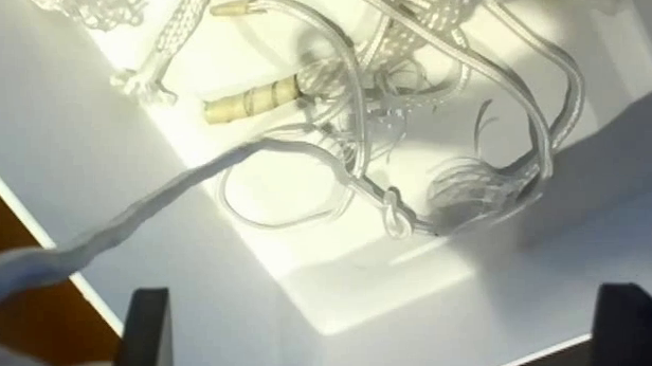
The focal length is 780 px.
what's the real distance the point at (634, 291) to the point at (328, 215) 358 mm
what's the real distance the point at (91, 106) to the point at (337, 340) 233 mm
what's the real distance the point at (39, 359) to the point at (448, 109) 288 mm
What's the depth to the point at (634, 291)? 157 mm
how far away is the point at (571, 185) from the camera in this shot 485 mm
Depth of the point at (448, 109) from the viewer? 473 mm
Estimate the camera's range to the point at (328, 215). 510 mm
